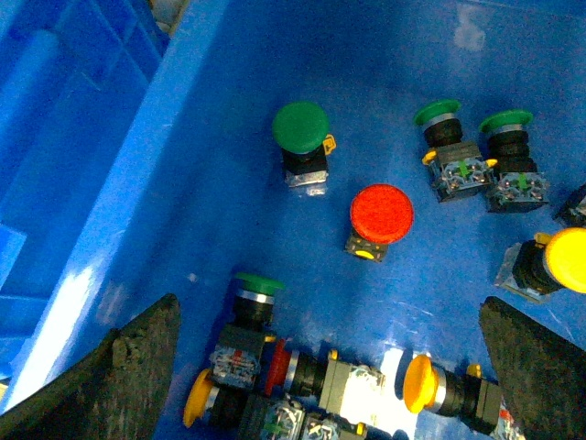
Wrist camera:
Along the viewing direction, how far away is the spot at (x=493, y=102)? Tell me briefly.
The spot at (x=493, y=102) lies at roughly 0.315 m from the camera.

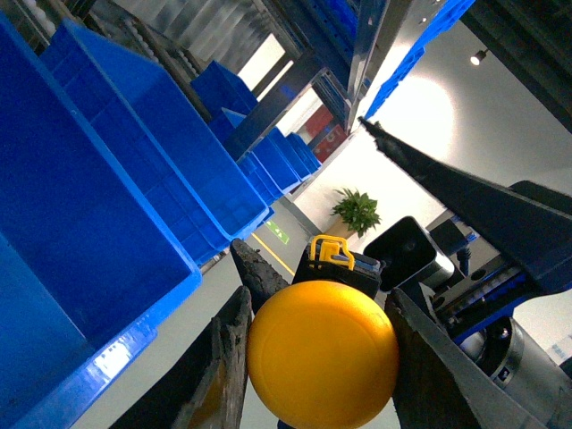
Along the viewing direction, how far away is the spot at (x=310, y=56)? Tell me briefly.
The spot at (x=310, y=56) lies at roughly 0.855 m from the camera.

